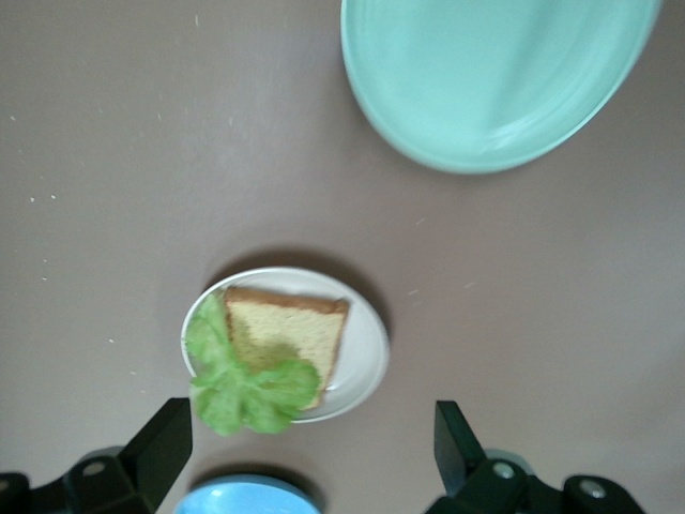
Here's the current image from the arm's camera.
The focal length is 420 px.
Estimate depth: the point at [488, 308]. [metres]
0.41

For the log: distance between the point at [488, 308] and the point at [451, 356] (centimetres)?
7

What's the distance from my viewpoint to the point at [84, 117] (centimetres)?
32

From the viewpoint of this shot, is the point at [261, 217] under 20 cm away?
No.

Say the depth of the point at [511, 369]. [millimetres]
455

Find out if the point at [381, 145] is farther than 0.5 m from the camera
No.

